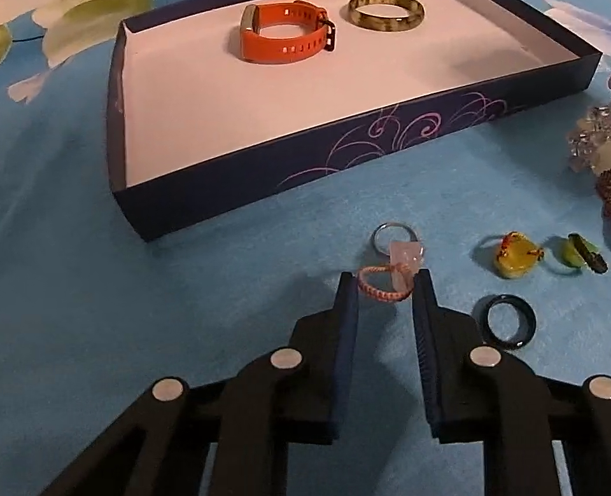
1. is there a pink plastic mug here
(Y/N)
N.
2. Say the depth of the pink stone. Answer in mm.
About 144 mm.
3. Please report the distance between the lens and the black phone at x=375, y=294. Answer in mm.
Not visible.
